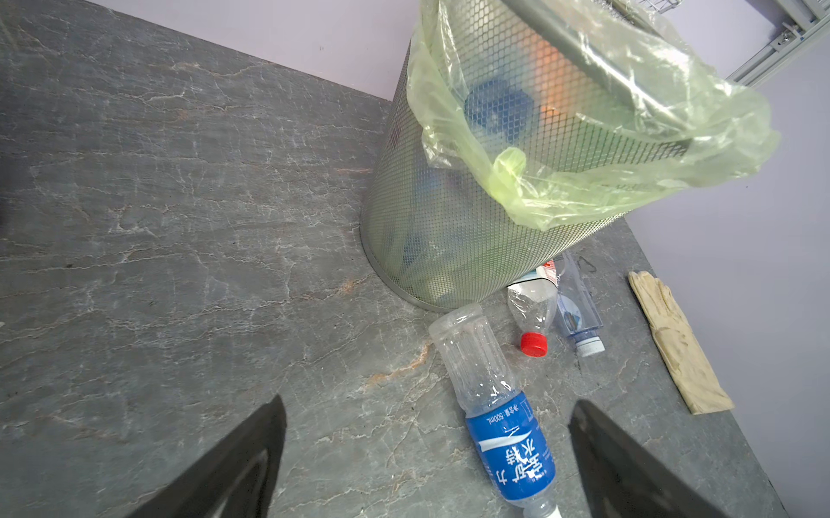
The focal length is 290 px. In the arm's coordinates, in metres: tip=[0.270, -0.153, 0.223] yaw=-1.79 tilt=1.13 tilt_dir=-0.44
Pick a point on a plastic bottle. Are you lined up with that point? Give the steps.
Plastic bottle: at (502, 425)
Going straight down, the gripper lands at: (315, 457)
Error right in the image ≈ 0.156 m
Error up in the image ≈ 0.022 m
Image right, in the arm's axes = (cos(yaw), sin(yaw)) = (cos(-1.79), sin(-1.79)) = (-0.217, -0.976)
Image up, in the arm's axes = (-sin(yaw), cos(yaw)) = (0.976, -0.217)
Move = error right · image right + error up · image up = 0.156 · (-0.217, -0.976) + 0.022 · (0.976, -0.217) = (-0.012, -0.157) m
New position = tip + move = (0.270, -0.153) + (-0.012, -0.157) = (0.258, -0.310) m
Length of the move = √((-0.012)² + (-0.157)²) = 0.157 m
Lined up (within 0.02 m)? 0.157 ≥ 0.02, so no
